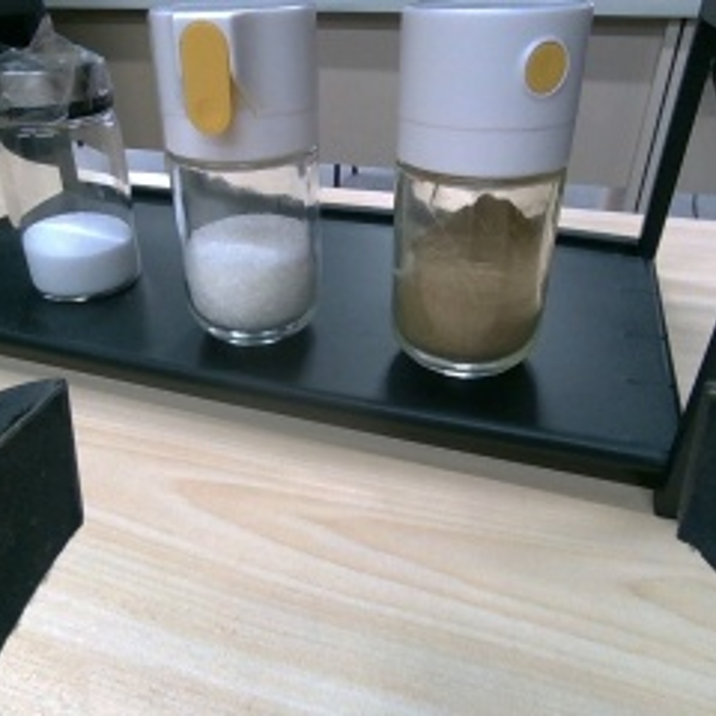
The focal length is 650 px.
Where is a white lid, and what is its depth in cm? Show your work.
Pixel: (493, 52)
Opposite edges: (400, 85), (576, 90)
Apparent size = sqrt((576 - 400)^2 + (90 - 85)^2) = 176 px
True size ≈ 5.4 cm
Depth = focal length * true size / apparent size = 650 * 5.4 / 176 = 19.9 cm
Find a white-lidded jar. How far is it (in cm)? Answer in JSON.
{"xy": [234, 49], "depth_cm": 20.3}
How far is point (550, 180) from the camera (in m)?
0.213
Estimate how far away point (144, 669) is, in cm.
16.5
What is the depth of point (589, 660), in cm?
16.6
